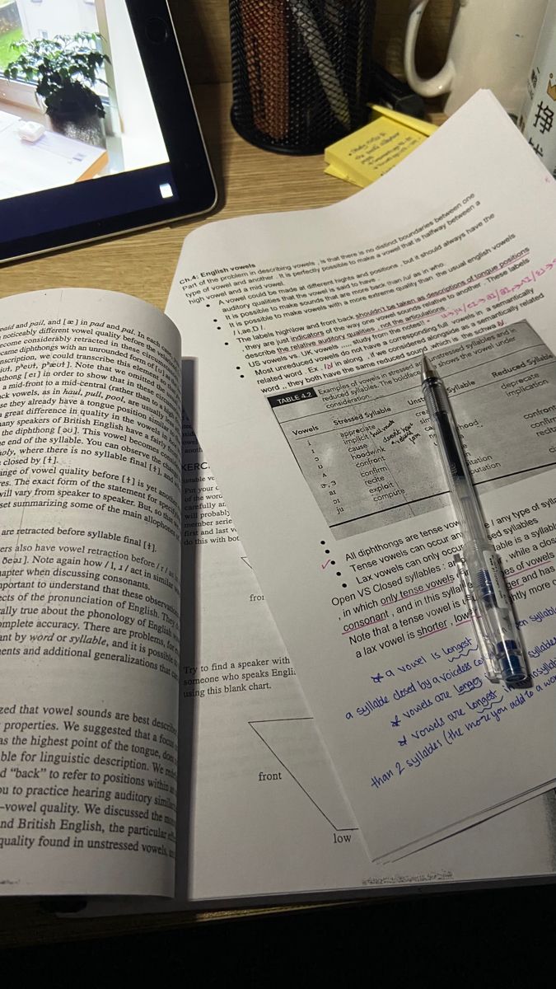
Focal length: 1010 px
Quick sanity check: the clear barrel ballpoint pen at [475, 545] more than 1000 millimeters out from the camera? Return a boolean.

False

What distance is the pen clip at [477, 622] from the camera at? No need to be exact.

390 millimeters.

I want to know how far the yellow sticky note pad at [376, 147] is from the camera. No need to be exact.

567 millimeters.

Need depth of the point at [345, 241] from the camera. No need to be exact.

527 millimeters.

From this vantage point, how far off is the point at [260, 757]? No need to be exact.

365 millimeters.

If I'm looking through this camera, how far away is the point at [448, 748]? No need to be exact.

364 millimeters.

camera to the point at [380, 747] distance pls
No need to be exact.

366 millimeters.

